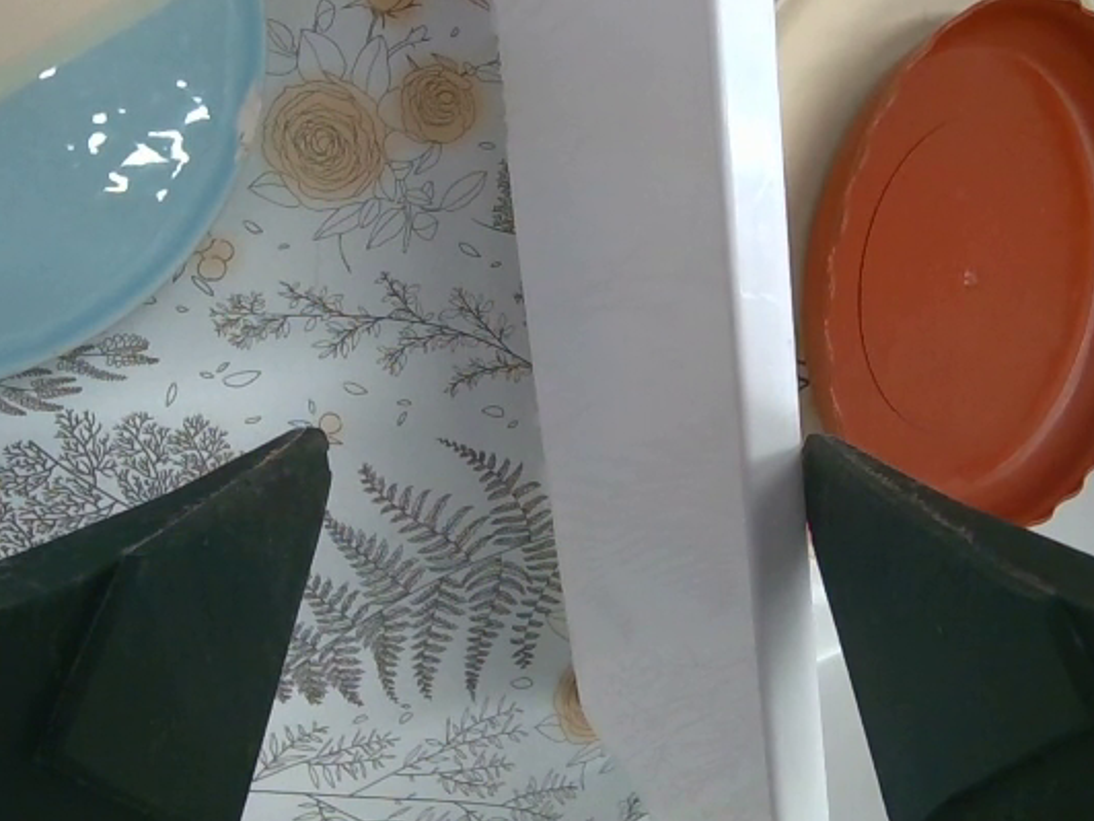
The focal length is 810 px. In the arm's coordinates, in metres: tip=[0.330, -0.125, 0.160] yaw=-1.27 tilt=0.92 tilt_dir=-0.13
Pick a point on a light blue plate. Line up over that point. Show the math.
Light blue plate: at (77, 190)
Spot straight below the gripper: (368, 379)
Offset right in the image ≈ -0.084 m
Offset up in the image ≈ 0.059 m
Image right, in the arm's axes = (cos(yaw), sin(yaw)) = (cos(-1.27), sin(-1.27)) = (0.296, -0.955)
Image up, in the arm's axes = (-sin(yaw), cos(yaw)) = (0.955, 0.296)
Move = offset right × image right + offset up × image up = -0.084 × (0.296, -0.955) + 0.059 × (0.955, 0.296) = (0.031, 0.098) m
New position = tip + move = (0.330, -0.125) + (0.031, 0.098) = (0.361, -0.027) m
Length of the move = √(0.031² + 0.098²) = 0.103 m
Lined up before the move (within 0.02 m)? 0.103 ≥ 0.02, so no
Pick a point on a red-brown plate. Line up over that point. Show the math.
Red-brown plate: at (990, 272)
Spot straight below the gripper: (368, 379)
Offset right in the image ≈ 0.186 m
Offset up in the image ≈ 0.036 m
Image right, in the arm's axes = (cos(yaw), sin(yaw)) = (cos(-1.27), sin(-1.27)) = (0.296, -0.955)
Image up, in the arm's axes = (-sin(yaw), cos(yaw)) = (0.955, 0.296)
Move = offset right × image right + offset up × image up = 0.186 × (0.296, -0.955) + 0.036 × (0.955, 0.296) = (0.089, -0.167) m
New position = tip + move = (0.330, -0.125) + (0.089, -0.167) = (0.419, -0.292) m
Length of the move = √(0.089² + (-0.167)²) = 0.189 m
Lined up before the move (within 0.02 m)? 0.189 ≥ 0.02, so no
